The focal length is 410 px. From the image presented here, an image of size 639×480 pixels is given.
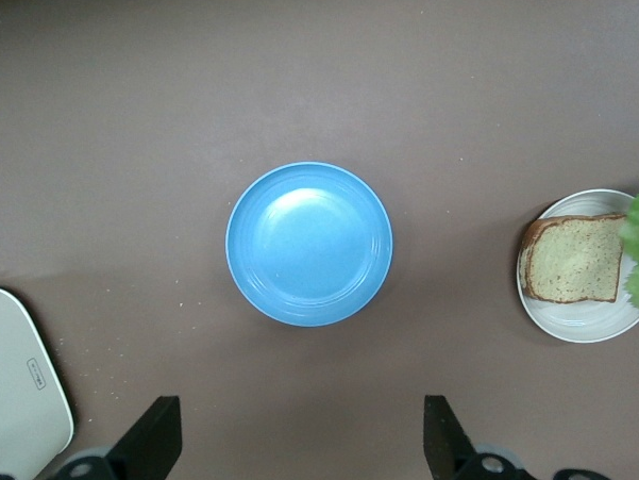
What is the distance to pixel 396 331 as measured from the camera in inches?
20.96

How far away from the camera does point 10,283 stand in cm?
51.1

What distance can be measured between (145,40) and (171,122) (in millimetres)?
95

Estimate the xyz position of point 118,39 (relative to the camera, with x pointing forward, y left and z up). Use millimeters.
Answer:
(479, 230, 229)

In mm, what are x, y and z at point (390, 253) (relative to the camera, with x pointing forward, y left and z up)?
(495, -86, -17)

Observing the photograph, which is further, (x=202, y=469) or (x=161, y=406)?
(x=202, y=469)

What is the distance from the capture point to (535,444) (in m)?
0.559

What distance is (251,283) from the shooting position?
0.504 m

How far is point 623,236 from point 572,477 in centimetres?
40.2

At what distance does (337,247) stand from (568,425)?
0.412 m

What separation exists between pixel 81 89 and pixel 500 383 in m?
0.642

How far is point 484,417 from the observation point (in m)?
0.551

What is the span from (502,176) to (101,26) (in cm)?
50.6

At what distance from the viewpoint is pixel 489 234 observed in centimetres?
51.9

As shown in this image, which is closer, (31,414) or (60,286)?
(31,414)

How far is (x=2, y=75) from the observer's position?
481 mm

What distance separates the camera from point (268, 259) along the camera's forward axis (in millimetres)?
509

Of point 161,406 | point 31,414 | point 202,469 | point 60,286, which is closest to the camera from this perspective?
point 161,406

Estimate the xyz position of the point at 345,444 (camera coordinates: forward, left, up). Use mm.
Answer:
(551, -35, -277)

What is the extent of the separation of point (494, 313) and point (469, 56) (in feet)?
1.059

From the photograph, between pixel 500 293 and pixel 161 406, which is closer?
pixel 161 406

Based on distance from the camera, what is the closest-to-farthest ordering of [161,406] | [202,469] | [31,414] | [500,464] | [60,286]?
1. [500,464]
2. [161,406]
3. [31,414]
4. [60,286]
5. [202,469]

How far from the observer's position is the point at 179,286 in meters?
0.518
